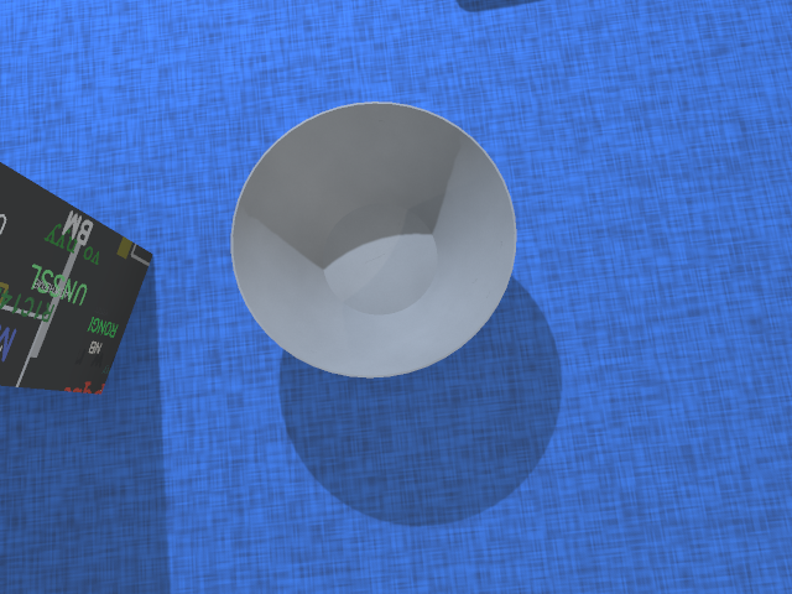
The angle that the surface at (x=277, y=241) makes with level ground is 51 degrees.
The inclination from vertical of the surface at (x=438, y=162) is 38 degrees.
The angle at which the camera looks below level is 78 degrees.
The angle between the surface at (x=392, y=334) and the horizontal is 50 degrees.
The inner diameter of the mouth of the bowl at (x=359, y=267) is 142 mm.
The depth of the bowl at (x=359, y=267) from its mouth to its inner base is 48 mm.
